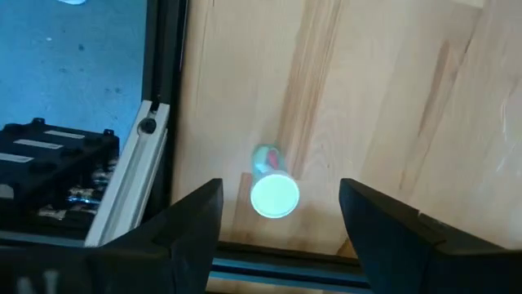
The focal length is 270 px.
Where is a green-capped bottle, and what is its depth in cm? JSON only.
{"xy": [274, 194], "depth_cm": 14.3}
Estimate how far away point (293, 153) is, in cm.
20.7
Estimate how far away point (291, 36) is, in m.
0.182
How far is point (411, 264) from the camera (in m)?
0.066
